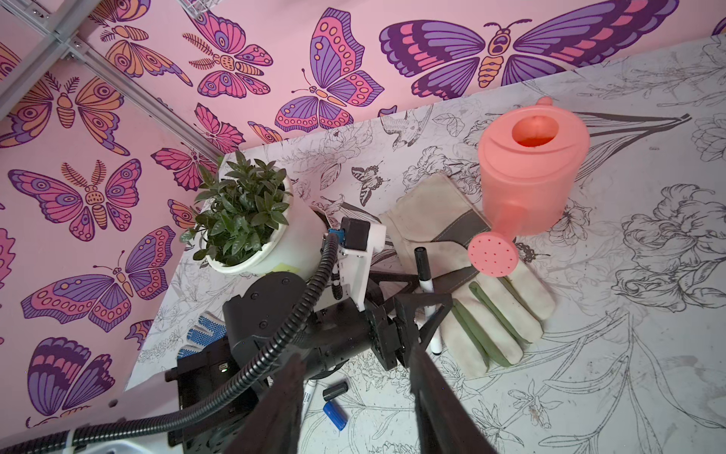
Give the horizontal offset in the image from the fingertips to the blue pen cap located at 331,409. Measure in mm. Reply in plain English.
To be in line with the blue pen cap located at 331,409, the fingertips should slide 31 mm left.
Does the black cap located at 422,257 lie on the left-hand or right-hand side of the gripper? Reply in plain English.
To center on the black cap located at 422,257, the arm must translate right.
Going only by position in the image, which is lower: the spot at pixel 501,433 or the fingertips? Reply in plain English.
In the image, the spot at pixel 501,433 appears lower than the fingertips.
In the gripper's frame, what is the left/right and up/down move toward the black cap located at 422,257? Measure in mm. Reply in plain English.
In gripper coordinates, pointing the fingers straight at the black cap located at 422,257 calls for a shift of 80 mm right and 83 mm down.
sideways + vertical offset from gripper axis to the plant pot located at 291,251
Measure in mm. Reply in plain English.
To center the plant pot located at 291,251 on the tool axis, the gripper moves 93 mm left and 122 mm down.
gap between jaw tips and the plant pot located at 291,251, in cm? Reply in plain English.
From the end effector fingertips to the plant pot located at 291,251 it is 30.4 cm.
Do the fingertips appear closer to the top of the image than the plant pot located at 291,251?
No.
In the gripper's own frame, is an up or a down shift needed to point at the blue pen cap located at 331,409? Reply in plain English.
In gripper coordinates, pointing straight at the blue pen cap located at 331,409 requires the gripper to move down.
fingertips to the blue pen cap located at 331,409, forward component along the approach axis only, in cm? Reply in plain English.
For the fingertips to be even with the blue pen cap located at 331,409, the arm must advance 13.9 cm.
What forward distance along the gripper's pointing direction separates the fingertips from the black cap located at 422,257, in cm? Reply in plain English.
Along the tool axis, the black cap located at 422,257 sits beyond the tool tip by 18.6 cm.
